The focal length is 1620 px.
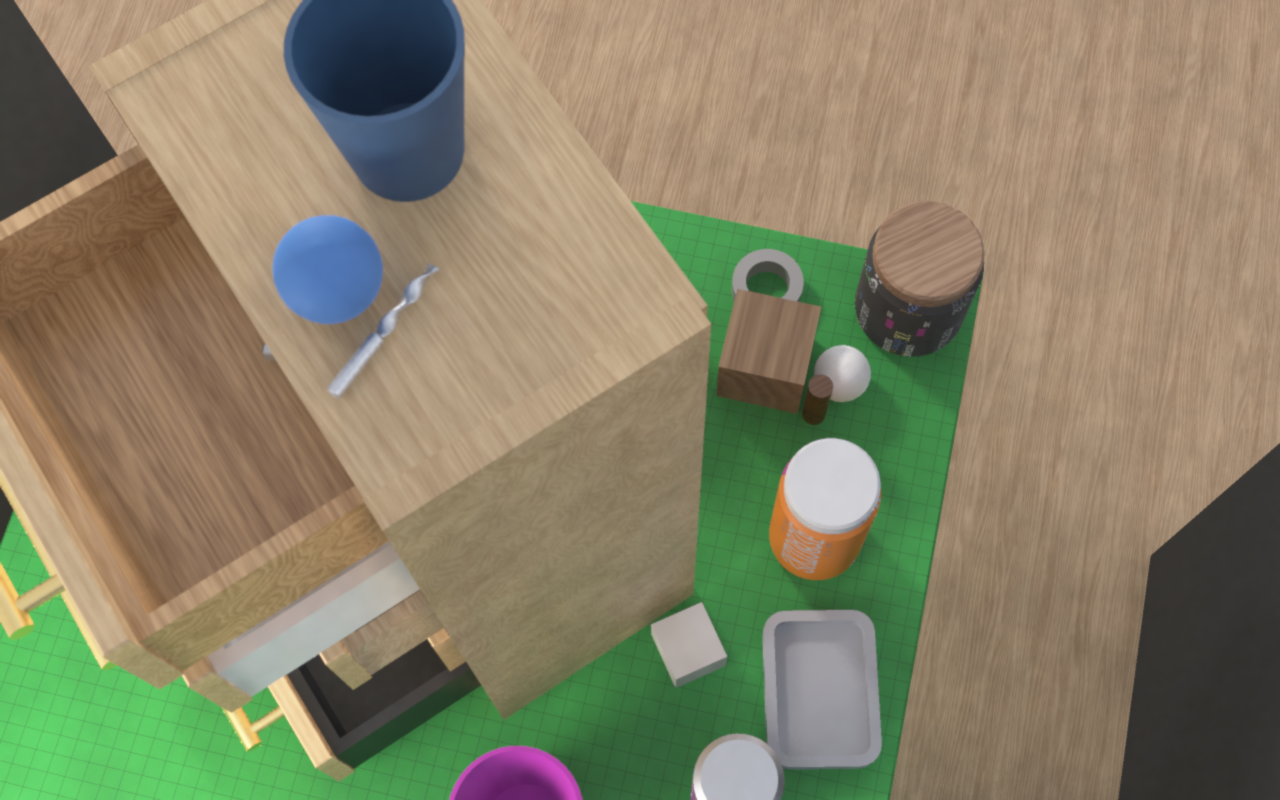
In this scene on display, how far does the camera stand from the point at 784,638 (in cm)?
109.6

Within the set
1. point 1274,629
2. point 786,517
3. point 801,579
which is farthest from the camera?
point 1274,629

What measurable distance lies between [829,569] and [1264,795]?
16.75 inches

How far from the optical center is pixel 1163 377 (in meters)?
1.82

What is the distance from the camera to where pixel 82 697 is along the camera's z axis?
3.587 ft

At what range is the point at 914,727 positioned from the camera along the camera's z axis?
66.77 inches

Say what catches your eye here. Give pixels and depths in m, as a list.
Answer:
- cup [384,79]: 0.666 m
- jar [824,508]: 0.994 m

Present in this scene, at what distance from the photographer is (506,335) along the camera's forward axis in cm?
65.0

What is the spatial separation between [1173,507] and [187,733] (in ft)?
3.70

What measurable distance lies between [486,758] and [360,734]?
0.08m

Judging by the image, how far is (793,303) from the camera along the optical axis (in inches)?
44.00

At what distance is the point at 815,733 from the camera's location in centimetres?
107.4

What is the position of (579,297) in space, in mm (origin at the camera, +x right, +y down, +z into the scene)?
(-25, -42, 655)

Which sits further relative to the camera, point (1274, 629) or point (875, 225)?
point (875, 225)

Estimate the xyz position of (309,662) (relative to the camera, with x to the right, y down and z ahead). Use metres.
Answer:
(-0.221, 0.175, 1.080)

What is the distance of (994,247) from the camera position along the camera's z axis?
188.0 cm

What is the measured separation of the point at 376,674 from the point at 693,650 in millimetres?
212

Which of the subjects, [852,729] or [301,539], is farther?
[852,729]
